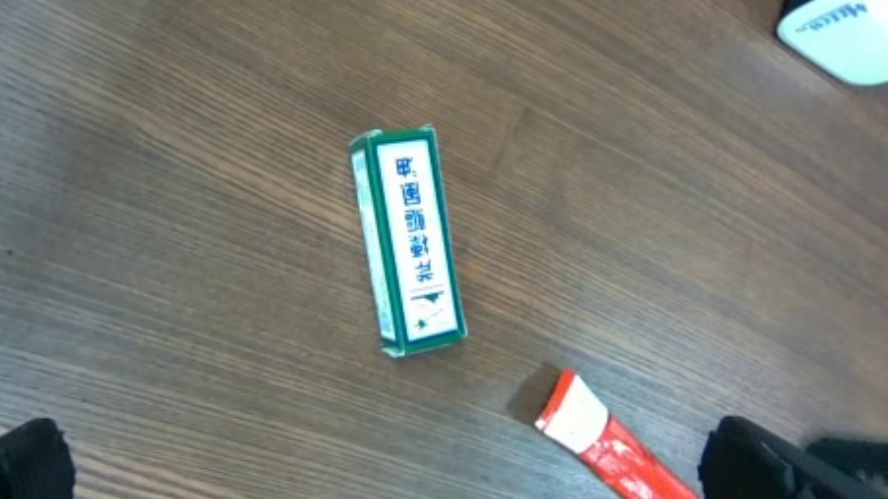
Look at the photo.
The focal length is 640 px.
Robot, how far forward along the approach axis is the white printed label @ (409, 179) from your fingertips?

About 0.183 metres.

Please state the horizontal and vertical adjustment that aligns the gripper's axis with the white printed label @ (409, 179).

It's 0.008 metres right and 0.029 metres down.

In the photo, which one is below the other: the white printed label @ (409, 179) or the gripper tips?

The gripper tips appear below the white printed label @ (409, 179) in the photo.

